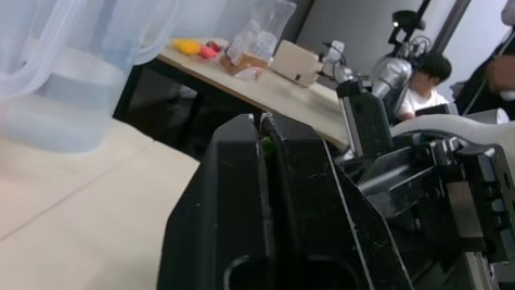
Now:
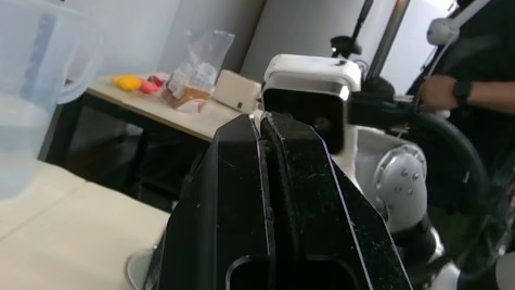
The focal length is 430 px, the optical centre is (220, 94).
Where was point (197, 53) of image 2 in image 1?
[259, 21]
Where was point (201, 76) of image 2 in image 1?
[260, 45]
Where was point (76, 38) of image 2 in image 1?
[155, 2]
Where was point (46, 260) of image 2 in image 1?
[122, 210]
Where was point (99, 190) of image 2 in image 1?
[165, 150]
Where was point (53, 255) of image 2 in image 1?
[128, 207]
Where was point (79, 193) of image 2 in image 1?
[148, 151]
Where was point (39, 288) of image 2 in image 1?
[118, 236]
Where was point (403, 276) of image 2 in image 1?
on the gripper
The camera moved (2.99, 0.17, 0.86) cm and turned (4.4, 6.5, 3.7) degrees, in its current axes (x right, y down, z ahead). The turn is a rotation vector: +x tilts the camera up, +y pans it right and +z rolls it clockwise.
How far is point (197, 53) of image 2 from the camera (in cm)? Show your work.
Same point in image 1: (259, 21)
Lens distortion: small
Corrected for the turn = (259, 21) rotated by (-4.4, -6.5, -3.7) degrees = (206, 54)
Parallax in x = 206 - 197 = 9 px, too small to triangulate
Depth ≈ 149.9 cm
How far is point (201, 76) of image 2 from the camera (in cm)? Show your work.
Same point in image 1: (260, 45)
Lens distortion: small
Corrected for the turn = (260, 45) rotated by (-4.4, -6.5, -3.7) degrees = (209, 77)
Parallax in x = 209 - 201 = 8 px, too small to triangulate
Depth ≈ 153.2 cm
